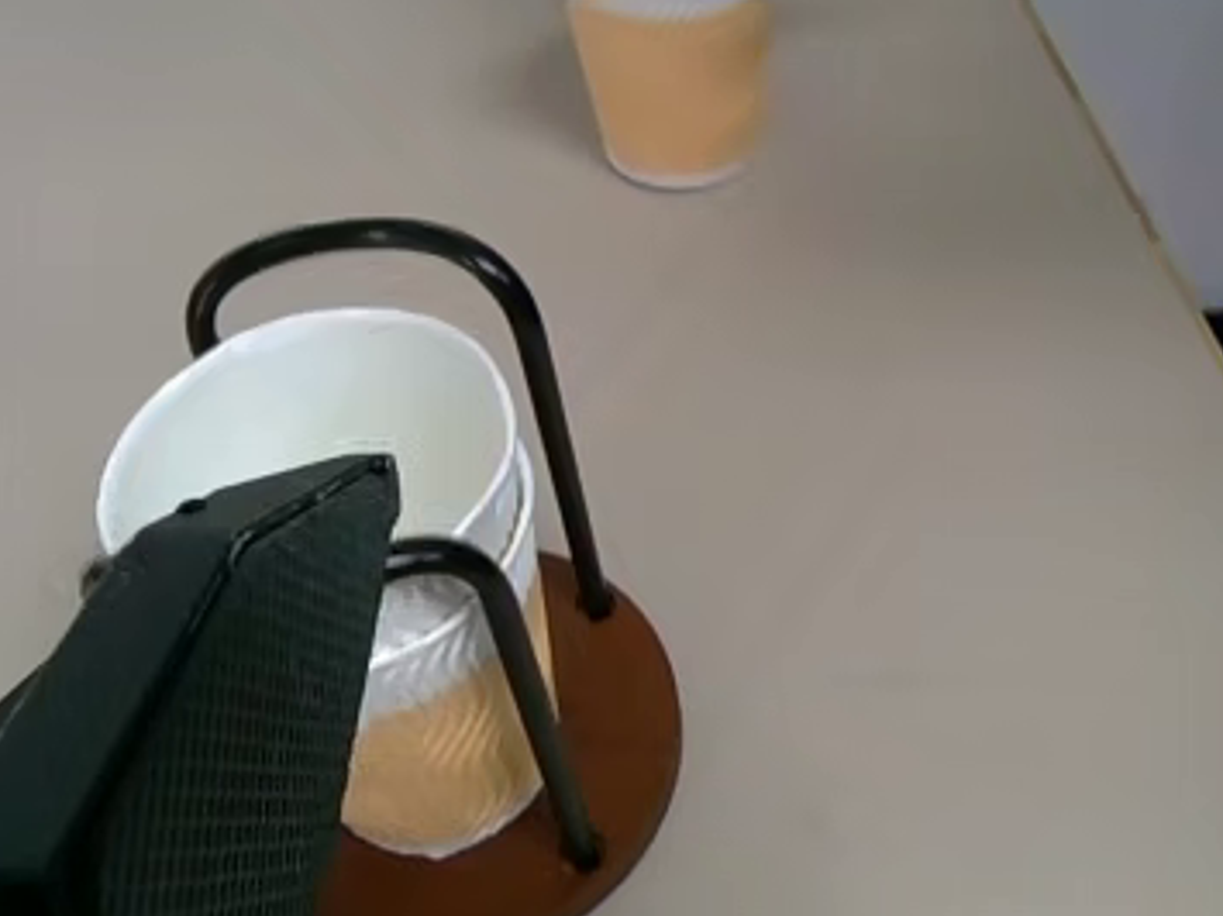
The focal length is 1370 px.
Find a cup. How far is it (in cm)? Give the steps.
Location: (673, 29)
Edge pixels: (573, 29), (769, 29)
Size in pixels = 769 - 573 = 196 px
True size ≈ 5.8 cm
Distance = focal length · true size / size in pixels = 1370 · 5.8 / 196 = 40.5 cm
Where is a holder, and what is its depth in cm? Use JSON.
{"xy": [473, 907], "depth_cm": 25.5}
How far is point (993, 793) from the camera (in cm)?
28.3
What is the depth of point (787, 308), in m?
0.389
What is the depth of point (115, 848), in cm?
6.3
